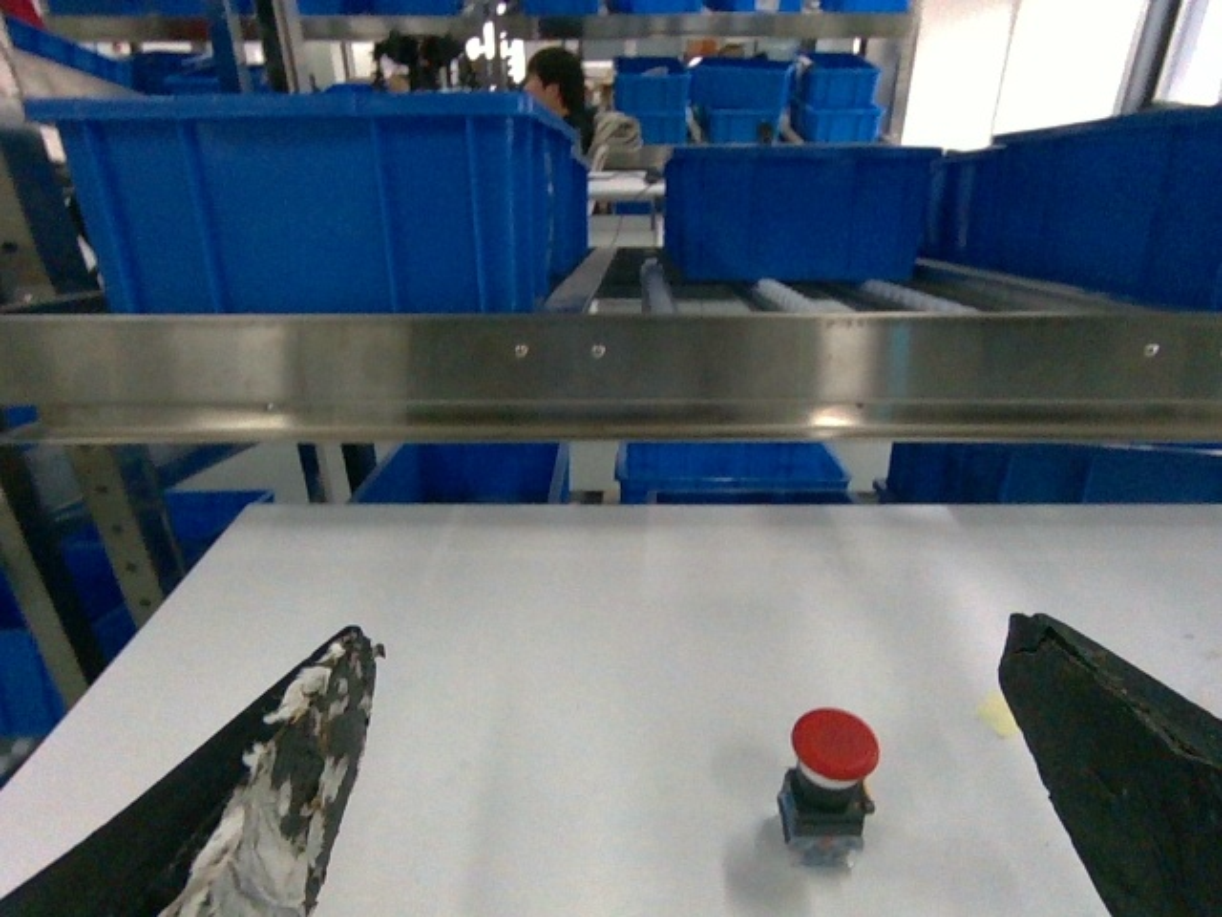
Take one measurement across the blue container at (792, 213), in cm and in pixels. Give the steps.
True span ≈ 33.1 cm
Endpoints: (667, 213), (923, 213)
Span in pixels = 923 - 667 = 256 px
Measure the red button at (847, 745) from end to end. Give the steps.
True span ≈ 3.7 cm
Endpoints: (793, 745), (877, 745)
Span in pixels = 877 - 793 = 84 px
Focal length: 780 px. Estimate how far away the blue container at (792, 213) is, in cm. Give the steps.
Depth = focal length × true span / span in pixels = 780 × 33.1 / 256 = 100.9 cm
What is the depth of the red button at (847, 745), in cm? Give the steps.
Depth = focal length × true span / span in pixels = 780 × 3.7 / 84 = 34.4 cm
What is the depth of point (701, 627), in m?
0.52
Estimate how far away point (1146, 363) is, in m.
0.58
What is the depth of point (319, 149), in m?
0.53
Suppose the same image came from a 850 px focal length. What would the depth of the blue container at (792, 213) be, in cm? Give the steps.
Depth = focal length × true span / span in pixels = 850 × 33.1 / 256 = 109.9 cm
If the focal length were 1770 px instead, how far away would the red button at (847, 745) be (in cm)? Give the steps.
Depth = focal length × true span / span in pixels = 1770 × 3.7 / 84 = 78.0 cm
